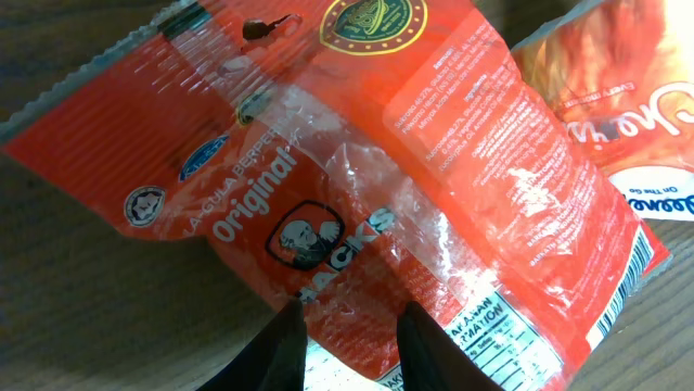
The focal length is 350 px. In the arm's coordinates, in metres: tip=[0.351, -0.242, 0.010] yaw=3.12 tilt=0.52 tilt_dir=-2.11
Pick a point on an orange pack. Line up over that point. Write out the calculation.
Orange pack: at (341, 141)
Spot straight below the gripper: (346, 320)
Offset right in the image ~ -0.005 m
Offset up in the image ~ 0.047 m
Image right, in the arm's axes = (cos(yaw), sin(yaw)) = (cos(3.12), sin(3.12)) = (-1.000, 0.022)
Image up, in the arm's axes = (-sin(yaw), cos(yaw)) = (-0.022, -1.000)
Move = offset right * image right + offset up * image up = -0.005 * (-1.000, 0.022) + 0.047 * (-0.022, -1.000) = (0.004, -0.047) m
New position = tip + move = (0.351, -0.242) + (0.004, -0.047) = (0.355, -0.289) m
Length of the move = sqrt(0.004**2 + (-0.047)**2) = 0.047 m
Lined up before the move (within 0.02 m)? 0.047 >= 0.02, so no
